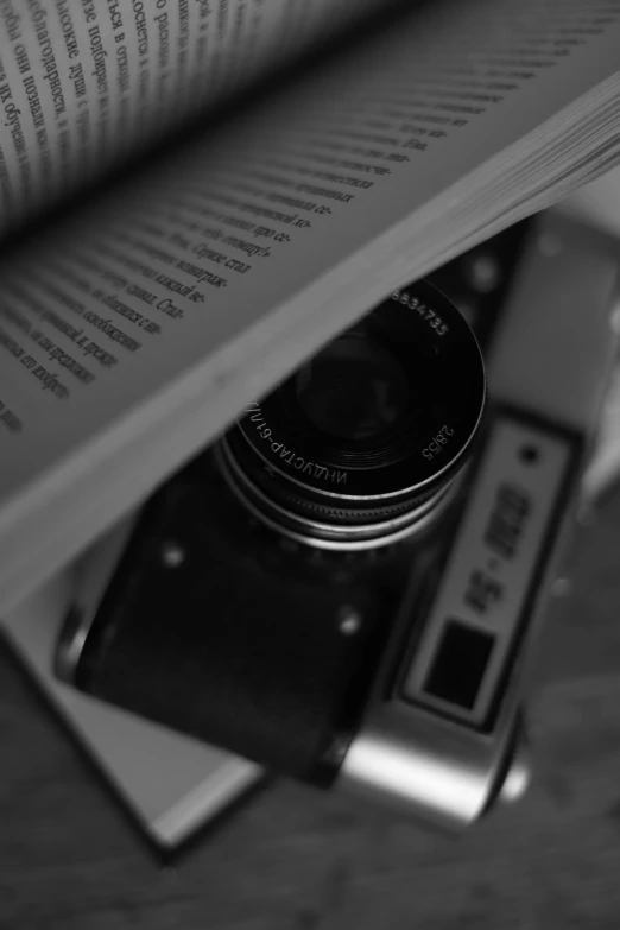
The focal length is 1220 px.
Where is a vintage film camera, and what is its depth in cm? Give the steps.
Position in the image: (350, 568)
Edge pixels: (203, 739), (602, 297)
Apparent size = √((602 − 203)² + (739 − 297)²) = 595 px
Physical size ≈ 11.4 cm
Distance = focal length × physical size / apparent size = 1220 × 11.4 / 595 = 23.4 cm
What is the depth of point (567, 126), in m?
0.19
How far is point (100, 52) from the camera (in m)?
0.21
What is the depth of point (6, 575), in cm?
17.2
